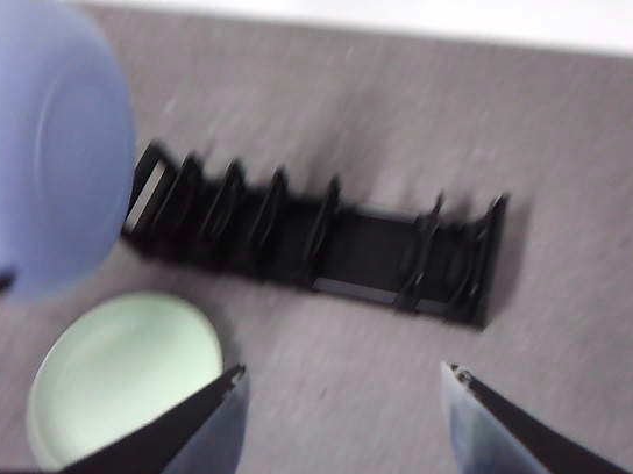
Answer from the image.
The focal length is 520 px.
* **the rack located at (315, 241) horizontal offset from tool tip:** Left 1.6 inches.
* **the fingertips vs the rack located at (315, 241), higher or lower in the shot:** Lower.
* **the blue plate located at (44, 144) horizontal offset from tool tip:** Left 7.7 inches.
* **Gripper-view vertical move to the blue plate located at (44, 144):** Up.
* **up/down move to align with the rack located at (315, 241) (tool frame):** Down 3.8 inches.
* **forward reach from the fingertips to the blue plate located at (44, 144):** 8.9 inches.
